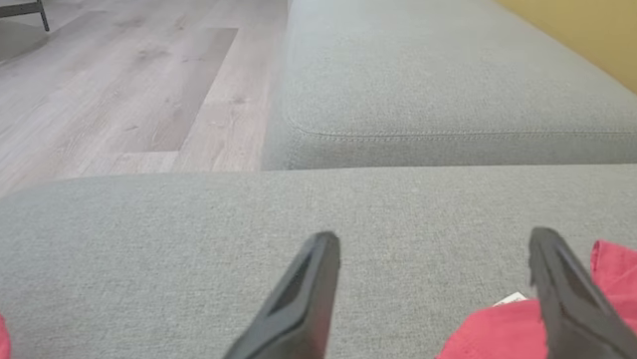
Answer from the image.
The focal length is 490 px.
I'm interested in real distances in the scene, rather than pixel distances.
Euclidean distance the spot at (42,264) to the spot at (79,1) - 286.2 cm
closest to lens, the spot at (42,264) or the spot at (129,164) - the spot at (42,264)
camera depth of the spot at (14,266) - 34.4 cm
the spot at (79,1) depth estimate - 283.2 cm
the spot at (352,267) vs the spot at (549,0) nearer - the spot at (352,267)
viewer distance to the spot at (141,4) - 276.2 cm
